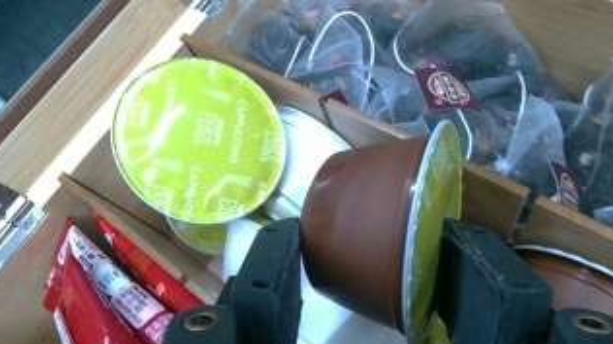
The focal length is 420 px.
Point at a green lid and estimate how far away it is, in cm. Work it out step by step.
Position in the image: (198, 140)
Opposite edges: (113, 140), (284, 140)
Span in the image = 284 − 113 = 171 px
Real span ≈ 5.2 cm
Depth = focal length × real span / span in the image = 420 × 5.2 / 171 = 12.8 cm
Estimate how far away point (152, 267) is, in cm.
14.1
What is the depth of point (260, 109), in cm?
14.0
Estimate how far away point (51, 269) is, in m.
0.15
